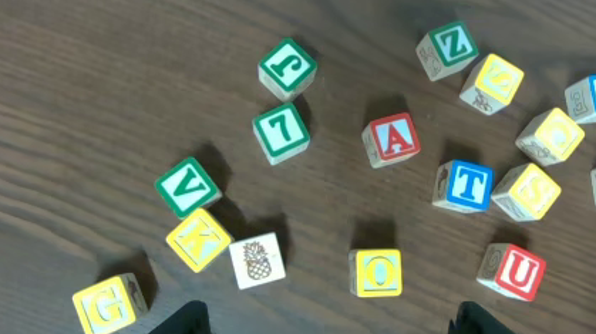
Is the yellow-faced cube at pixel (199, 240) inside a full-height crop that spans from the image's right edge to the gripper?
No.
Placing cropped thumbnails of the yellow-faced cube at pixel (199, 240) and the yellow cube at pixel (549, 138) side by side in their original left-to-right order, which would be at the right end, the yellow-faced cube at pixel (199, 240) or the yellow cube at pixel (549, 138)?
The yellow cube.
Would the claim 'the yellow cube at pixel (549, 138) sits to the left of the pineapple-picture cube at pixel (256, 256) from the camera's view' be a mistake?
Yes.
